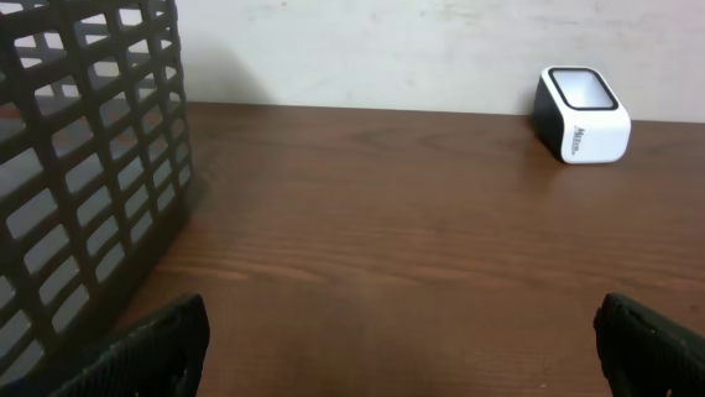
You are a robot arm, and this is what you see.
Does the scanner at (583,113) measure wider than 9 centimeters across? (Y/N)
Y
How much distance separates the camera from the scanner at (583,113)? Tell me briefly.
The depth of the scanner at (583,113) is 46.2 centimeters.
